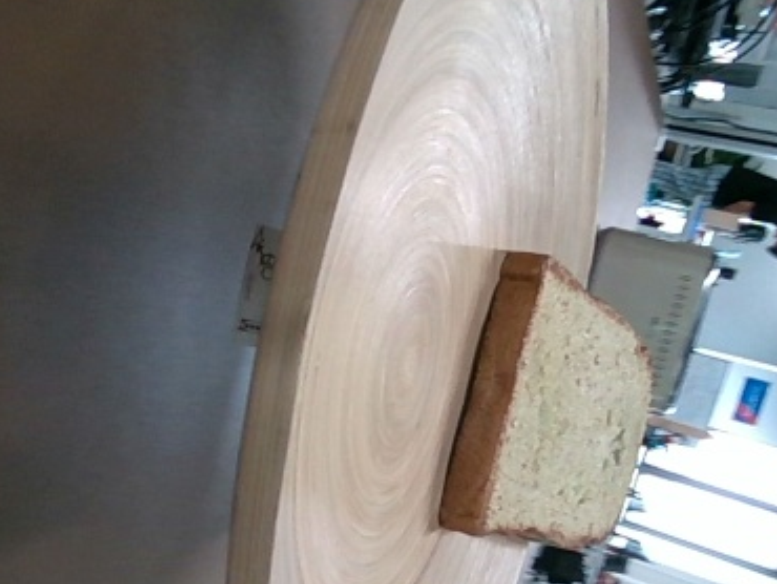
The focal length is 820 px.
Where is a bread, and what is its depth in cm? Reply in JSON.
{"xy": [547, 402], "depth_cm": 30.4}
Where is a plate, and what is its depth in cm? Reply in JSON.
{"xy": [402, 288], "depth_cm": 23.1}
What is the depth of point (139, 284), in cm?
27.4
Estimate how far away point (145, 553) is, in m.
0.326
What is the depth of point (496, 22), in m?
0.233
